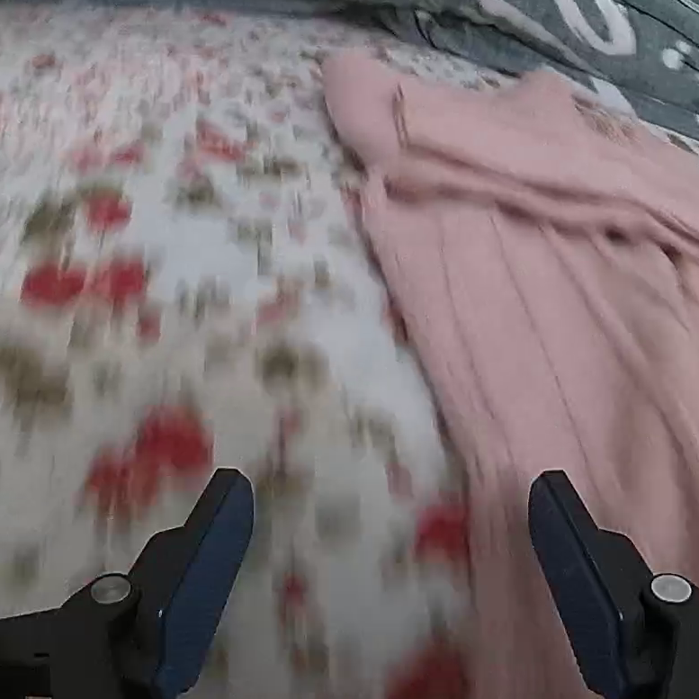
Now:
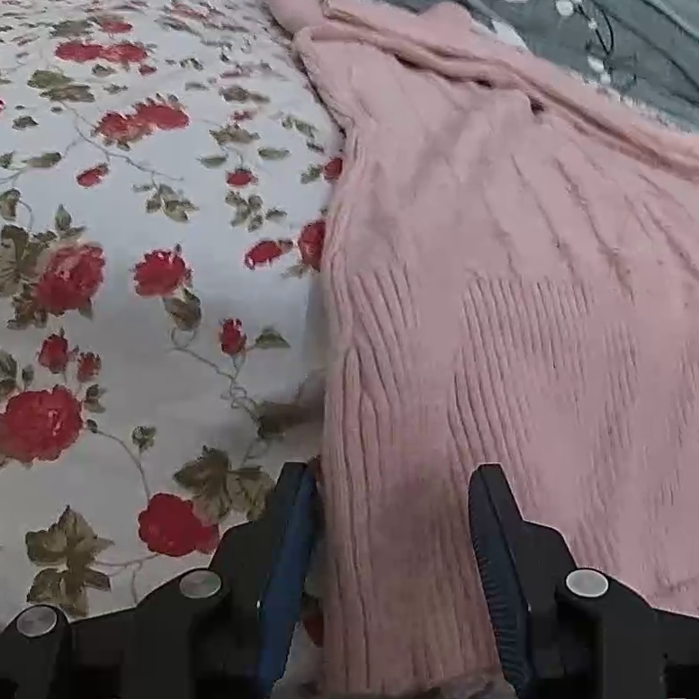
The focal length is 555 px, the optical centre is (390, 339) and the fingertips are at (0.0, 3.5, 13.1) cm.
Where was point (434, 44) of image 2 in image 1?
[546, 179]
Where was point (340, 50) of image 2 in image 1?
[421, 212]
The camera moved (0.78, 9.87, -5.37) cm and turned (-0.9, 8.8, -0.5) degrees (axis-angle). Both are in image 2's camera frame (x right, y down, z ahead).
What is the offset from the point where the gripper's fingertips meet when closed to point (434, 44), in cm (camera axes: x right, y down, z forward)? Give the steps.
Match in image 1: (546, 179)
Lens distortion: too large to triangulate
Depth by eye ≈ 28.8 cm
Right of the camera ≈ 2.6 cm
Down from the camera ≈ -17.1 cm
From the fingertips = (right, down, depth) - fingertips = (2.6, -17.1, 28.8) - (0.0, 3.5, 13.1) = (2.6, -20.6, 15.7) cm
Between the fingers? no
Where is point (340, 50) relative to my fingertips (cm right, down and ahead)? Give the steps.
Match in image 1: (421, 212)
Lens distortion: too large to triangulate
Depth by eye ≈ 25.9 cm
Right of the camera ≈ -2.6 cm
Down from the camera ≈ -15.0 cm
From the fingertips = (right, down, depth) - fingertips = (-2.6, -15.0, 25.9) - (0.0, 3.5, 13.1) = (-2.6, -18.5, 12.8) cm
Between the fingers? no
